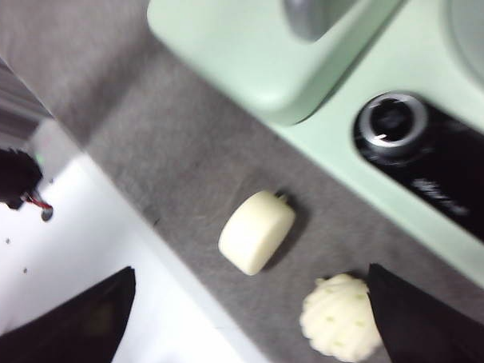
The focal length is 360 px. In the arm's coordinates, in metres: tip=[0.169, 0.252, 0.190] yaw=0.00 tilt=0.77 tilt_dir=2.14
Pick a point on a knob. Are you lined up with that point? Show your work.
Knob: pixel (393, 120)
Spot straight below the gripper: (347, 283)
Gap right in the image ≈ 0.042 m
Gap up in the image ≈ 0.090 m
Image right, in the arm's axes = (cos(yaw), sin(yaw)) = (cos(0.00), sin(0.00)) = (1.000, 0.000)
Image up, in the arm's axes = (-sin(yaw), cos(yaw)) = (0.000, 1.000)
Move = gap right × image right + gap up × image up = 0.042 × (1.000, 0.000) + 0.090 × (0.000, 1.000) = (0.042, 0.090) m
Goal = tip + move = (0.169, 0.252) + (0.042, 0.090) = (0.211, 0.342) m
Length of the move = √(0.042² + 0.090²) = 0.099 m
Lined up (within 0.02 m)? 0.099 ≥ 0.02, so no
